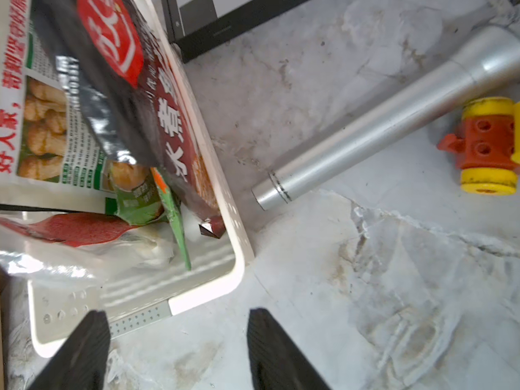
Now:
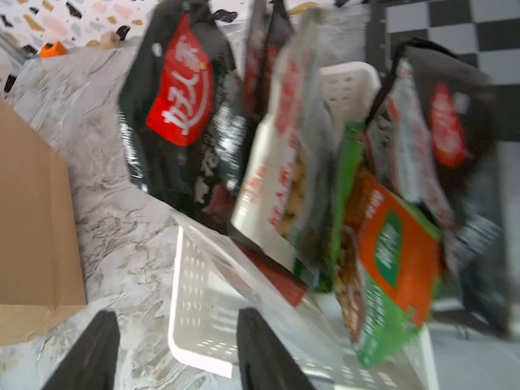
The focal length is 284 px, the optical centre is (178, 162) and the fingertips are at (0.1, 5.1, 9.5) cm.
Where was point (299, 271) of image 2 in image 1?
[114, 209]
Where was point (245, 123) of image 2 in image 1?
out of view
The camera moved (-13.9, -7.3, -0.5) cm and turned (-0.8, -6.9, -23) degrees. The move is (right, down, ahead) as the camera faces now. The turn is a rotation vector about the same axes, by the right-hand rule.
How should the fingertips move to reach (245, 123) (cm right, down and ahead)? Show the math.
Match in image 1: out of view, so can't triangulate
Estimated depth ≈ 15.2 cm
Right of the camera ≈ 3.6 cm
Down from the camera ≈ -1.9 cm
From the fingertips = (right, down, depth) - fingertips = (3.6, -1.9, 15.2) - (0.1, 5.1, 9.5) = (3.5, -7.0, 5.7) cm
Is that point where the fingertips would close? no
